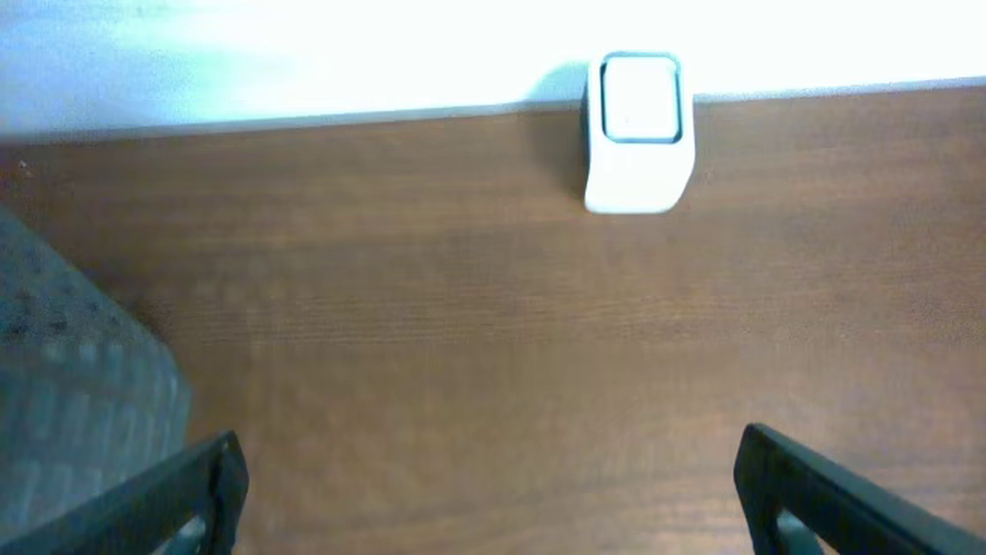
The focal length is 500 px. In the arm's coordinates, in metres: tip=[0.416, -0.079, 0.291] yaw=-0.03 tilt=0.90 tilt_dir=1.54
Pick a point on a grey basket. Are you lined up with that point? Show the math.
Grey basket: pixel (94, 387)
Going straight down, the gripper lands at: (488, 499)
Offset right in the image ≈ -0.210 m
Offset up in the image ≈ 0.048 m
Image right, in the arm's axes = (cos(yaw), sin(yaw)) = (cos(-0.03), sin(-0.03)) = (1.000, -0.030)
Image up, in the arm's axes = (-sin(yaw), cos(yaw)) = (0.030, 1.000)
Move = offset right * image right + offset up * image up = -0.210 * (1.000, -0.030) + 0.048 * (0.030, 1.000) = (-0.209, 0.054) m
New position = tip + move = (0.416, -0.079) + (-0.209, 0.054) = (0.207, -0.025) m
Length of the move = sqrt((-0.209)^2 + 0.054^2) = 0.216 m
Lined up (within 0.02 m)? 0.216 >= 0.02, so no
